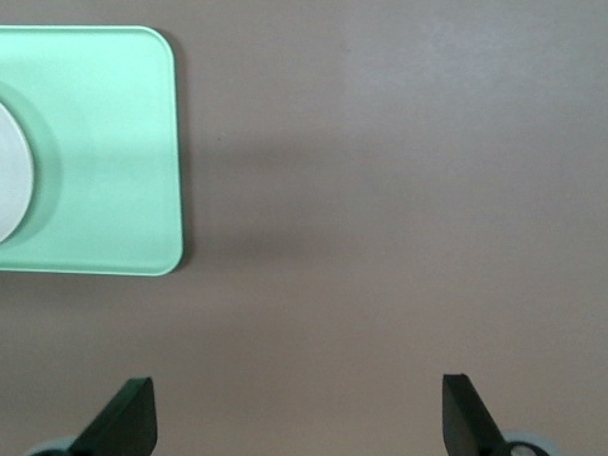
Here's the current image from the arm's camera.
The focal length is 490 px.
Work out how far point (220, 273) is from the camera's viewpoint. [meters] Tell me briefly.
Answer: Maybe 0.560 meters.
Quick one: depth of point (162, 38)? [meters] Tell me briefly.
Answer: About 0.490 meters from the camera.
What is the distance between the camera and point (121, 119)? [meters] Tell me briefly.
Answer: Depth: 0.524 meters.
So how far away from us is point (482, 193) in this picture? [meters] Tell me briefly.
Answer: About 0.501 meters from the camera.
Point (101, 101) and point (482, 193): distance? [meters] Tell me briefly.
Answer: Close to 0.412 meters.
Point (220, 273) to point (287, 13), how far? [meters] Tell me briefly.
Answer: They're about 0.288 meters apart.
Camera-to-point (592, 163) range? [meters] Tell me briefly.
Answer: About 0.479 meters.
